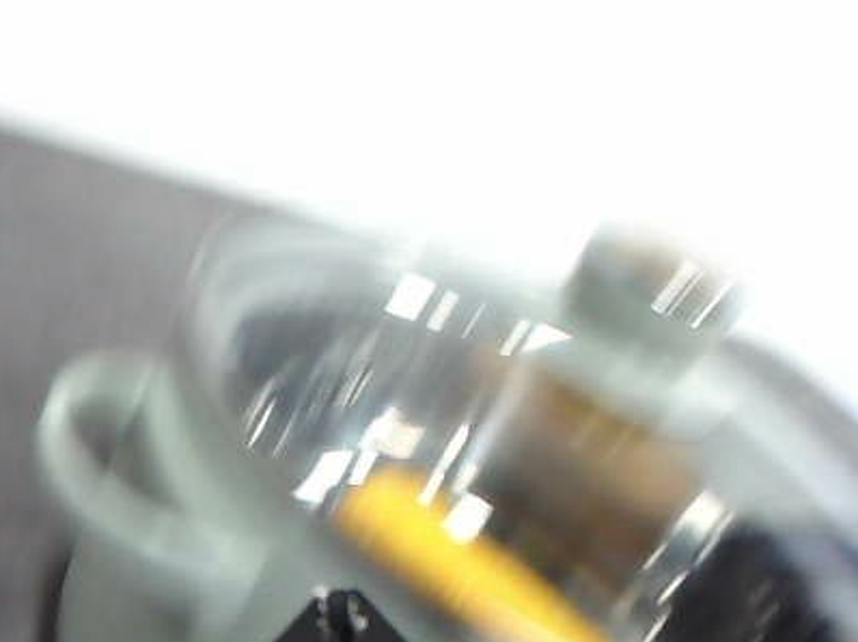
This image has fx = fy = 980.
- Towing the steamer located at (141, 533) and the corn located at (464, 565) away from the lens together, is the corn located at (464, 565) the trailing one?
= no
- If the corn located at (464, 565) is to end up where the steamer located at (141, 533) is now, must it go left or right in the camera view?
= left
- Assuming they are the same real size, which would fill more of this camera's frame, the corn located at (464, 565) or the steamer located at (141, 533)?
= the steamer
- Scanning the camera image from right to left, does the corn located at (464, 565) show up later than the gripper?
= no
